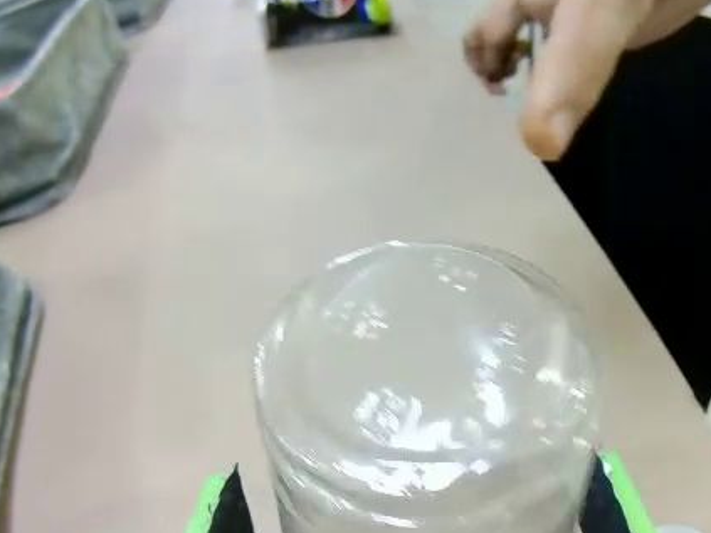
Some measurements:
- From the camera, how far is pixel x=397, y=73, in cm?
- approx. 44.4 cm
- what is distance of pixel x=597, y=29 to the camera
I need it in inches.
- approx. 5.3 in
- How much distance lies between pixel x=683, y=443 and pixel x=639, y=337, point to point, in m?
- approx. 0.053 m
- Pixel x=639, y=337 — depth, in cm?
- approx. 23.1 cm
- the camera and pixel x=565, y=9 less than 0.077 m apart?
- no
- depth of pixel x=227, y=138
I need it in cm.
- approx. 39.1 cm
